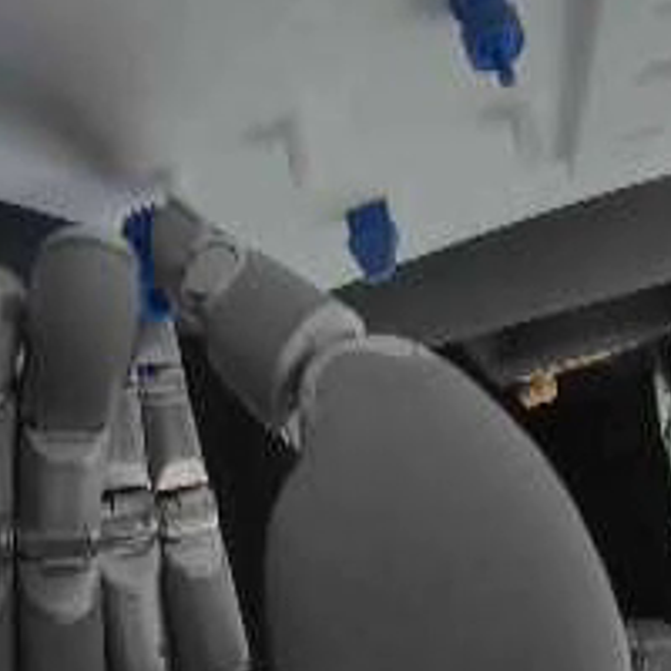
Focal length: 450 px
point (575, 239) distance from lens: 29.6 cm
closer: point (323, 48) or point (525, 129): Point (323, 48)
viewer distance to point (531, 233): 27.1 cm
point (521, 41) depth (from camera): 9.1 cm
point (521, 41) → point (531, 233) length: 19.7 cm
